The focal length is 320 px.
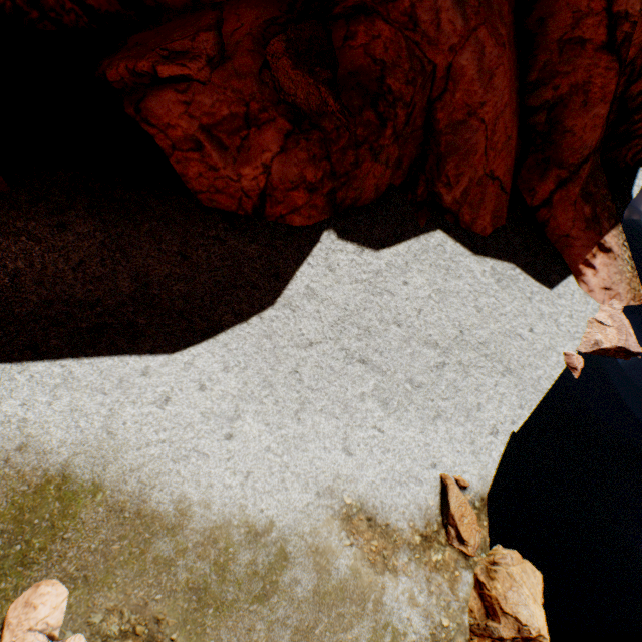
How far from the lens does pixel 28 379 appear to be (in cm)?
638

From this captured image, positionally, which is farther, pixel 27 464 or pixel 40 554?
pixel 27 464

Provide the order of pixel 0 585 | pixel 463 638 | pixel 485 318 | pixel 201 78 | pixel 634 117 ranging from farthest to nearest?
pixel 634 117 > pixel 485 318 > pixel 201 78 > pixel 463 638 > pixel 0 585

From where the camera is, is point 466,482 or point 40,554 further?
point 466,482

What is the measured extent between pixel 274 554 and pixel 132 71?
437 inches

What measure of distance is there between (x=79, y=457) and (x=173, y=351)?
2497mm

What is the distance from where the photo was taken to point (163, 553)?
18.2 ft

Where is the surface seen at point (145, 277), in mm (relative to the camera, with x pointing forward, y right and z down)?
(7574, -4130, -1030)

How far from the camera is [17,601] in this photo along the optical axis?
16.3ft

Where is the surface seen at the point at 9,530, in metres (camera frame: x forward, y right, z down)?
(5.33, -5.17, 3.47)

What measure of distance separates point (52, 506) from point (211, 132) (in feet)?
27.3

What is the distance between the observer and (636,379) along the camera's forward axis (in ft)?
36.6

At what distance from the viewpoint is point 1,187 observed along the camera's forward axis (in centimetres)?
676

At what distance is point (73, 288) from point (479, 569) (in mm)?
11065

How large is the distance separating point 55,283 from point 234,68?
651 cm

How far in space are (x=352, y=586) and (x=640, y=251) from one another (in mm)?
19153

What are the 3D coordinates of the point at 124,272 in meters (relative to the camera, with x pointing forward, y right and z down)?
(7.50, -4.58, -1.14)

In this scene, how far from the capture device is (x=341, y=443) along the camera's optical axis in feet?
23.8

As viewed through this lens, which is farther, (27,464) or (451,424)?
(451,424)

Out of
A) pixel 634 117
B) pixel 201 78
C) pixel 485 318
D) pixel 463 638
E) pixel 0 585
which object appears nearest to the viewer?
pixel 0 585

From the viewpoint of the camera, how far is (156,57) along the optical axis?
7.49m

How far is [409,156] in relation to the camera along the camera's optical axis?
31.6ft

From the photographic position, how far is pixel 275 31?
839 centimetres
